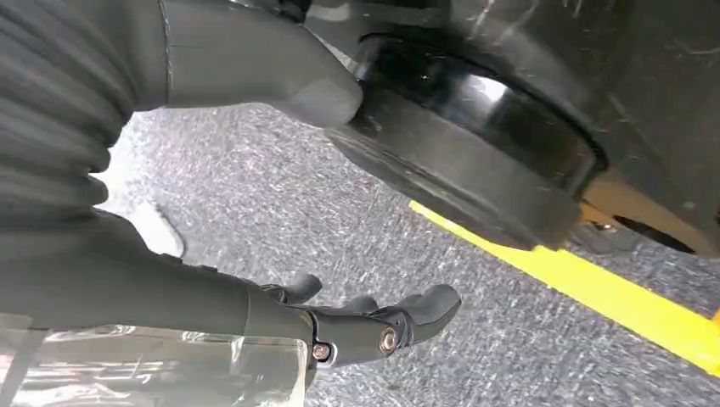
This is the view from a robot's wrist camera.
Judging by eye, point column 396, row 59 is 0.11 meters from the camera.
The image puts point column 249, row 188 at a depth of 0.92 meters.
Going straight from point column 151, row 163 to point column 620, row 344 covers 1.29 meters.
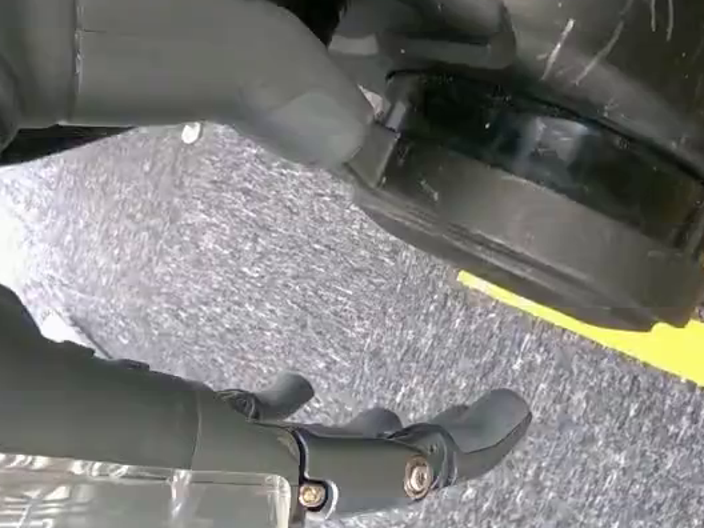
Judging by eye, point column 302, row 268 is 0.84 meters from the camera.
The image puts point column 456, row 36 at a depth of 0.12 meters.
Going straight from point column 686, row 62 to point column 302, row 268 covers 0.74 meters.
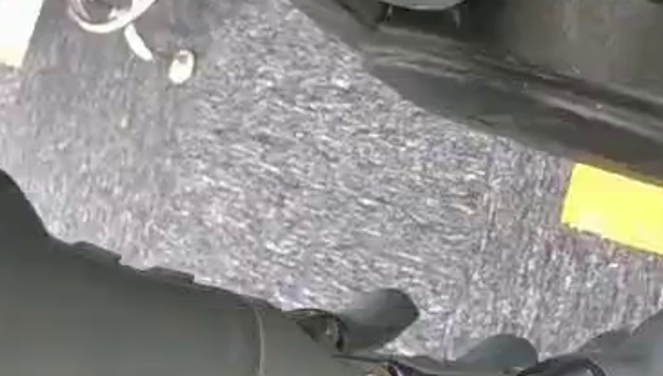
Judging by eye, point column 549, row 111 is 0.13 meters from the camera.
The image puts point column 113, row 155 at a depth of 1.17 meters.
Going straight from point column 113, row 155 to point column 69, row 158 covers 0.11 meters.
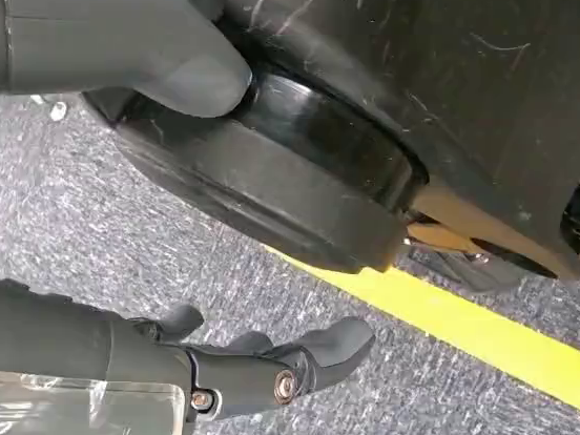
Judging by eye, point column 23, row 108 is 1.02 meters from the camera.
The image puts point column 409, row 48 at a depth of 0.11 meters.
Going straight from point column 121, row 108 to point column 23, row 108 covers 1.09 meters.
